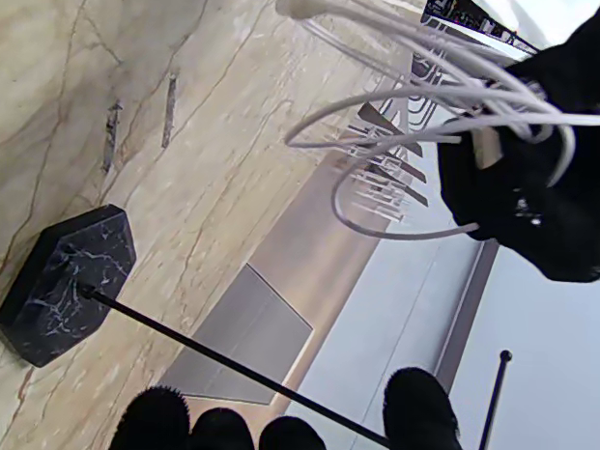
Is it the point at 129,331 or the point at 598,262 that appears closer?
the point at 598,262

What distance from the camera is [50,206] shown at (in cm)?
26.4

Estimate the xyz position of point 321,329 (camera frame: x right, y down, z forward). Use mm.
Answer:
(28, 138, 686)

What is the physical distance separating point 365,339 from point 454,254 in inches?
9.27

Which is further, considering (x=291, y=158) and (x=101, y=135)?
(x=291, y=158)

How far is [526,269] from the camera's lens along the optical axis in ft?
2.78

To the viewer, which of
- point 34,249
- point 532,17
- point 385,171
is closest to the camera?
point 34,249

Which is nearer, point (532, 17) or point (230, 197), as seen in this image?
point (230, 197)

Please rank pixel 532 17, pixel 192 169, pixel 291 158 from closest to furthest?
pixel 192 169 < pixel 291 158 < pixel 532 17

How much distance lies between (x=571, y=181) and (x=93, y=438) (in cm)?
43.3

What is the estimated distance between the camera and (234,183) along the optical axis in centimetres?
49.3

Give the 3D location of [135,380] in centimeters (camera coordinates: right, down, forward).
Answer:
(-15.2, 14.5, 48.3)

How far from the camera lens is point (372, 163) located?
3.153 ft

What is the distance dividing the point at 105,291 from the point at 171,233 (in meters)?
0.10

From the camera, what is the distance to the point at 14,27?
0.658ft

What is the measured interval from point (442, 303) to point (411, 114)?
1.700ft

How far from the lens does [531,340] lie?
75.9 cm

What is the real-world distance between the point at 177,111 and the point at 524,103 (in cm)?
24.2

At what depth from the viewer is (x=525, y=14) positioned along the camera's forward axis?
12.873ft

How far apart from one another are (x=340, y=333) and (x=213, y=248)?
25.4 cm

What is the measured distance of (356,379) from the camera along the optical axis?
2.150 ft

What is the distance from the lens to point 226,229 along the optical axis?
53.5 cm

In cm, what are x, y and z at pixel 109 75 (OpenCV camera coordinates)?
(-9.2, -7.2, 26.3)
